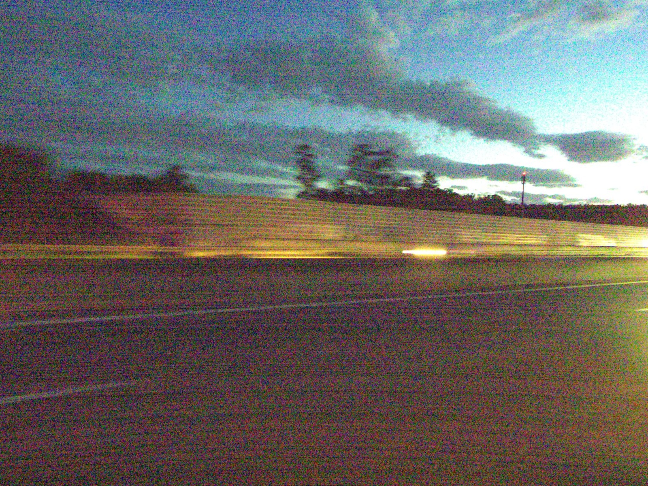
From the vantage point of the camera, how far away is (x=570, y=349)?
5794mm

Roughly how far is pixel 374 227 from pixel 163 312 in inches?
1146

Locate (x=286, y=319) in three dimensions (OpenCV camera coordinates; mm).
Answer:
(-701, 1371, 7459)

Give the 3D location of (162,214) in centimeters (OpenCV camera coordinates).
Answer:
(-1137, -197, 2816)

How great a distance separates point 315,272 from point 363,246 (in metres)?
24.4

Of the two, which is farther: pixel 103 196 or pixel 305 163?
pixel 305 163

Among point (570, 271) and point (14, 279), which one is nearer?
point (14, 279)

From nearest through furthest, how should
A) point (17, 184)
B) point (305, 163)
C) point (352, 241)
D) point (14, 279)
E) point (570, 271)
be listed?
point (14, 279) < point (570, 271) < point (17, 184) < point (352, 241) < point (305, 163)

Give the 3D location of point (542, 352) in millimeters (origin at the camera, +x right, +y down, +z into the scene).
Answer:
(3047, 1478, 5548)

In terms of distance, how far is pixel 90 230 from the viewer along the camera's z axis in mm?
27552

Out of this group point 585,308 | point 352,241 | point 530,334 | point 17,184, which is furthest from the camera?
point 352,241

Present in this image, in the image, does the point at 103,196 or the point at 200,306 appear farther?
the point at 103,196

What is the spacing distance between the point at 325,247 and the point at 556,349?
1026 inches

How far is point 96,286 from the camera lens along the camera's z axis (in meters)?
8.16

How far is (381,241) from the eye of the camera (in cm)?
3598

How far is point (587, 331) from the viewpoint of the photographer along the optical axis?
23.3 feet

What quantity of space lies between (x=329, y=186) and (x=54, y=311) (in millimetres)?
54405

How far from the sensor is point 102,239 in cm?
2703

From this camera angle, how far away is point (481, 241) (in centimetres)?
4327

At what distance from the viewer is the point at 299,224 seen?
31887 millimetres

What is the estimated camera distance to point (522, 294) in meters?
12.1

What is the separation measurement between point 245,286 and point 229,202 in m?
20.3

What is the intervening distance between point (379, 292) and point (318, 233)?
2128 centimetres
